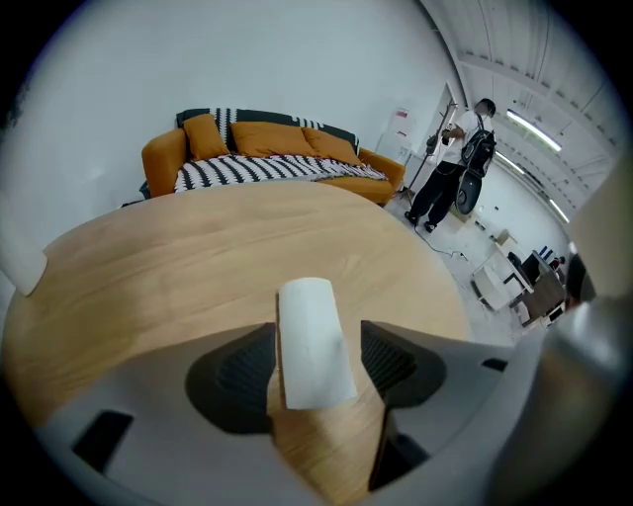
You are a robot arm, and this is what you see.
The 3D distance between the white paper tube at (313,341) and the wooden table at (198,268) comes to 6 inches.
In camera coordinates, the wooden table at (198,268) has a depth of 6 inches.
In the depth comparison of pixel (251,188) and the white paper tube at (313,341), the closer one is the white paper tube at (313,341).
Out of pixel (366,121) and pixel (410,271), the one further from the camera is pixel (366,121).
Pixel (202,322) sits 4 inches from the camera.
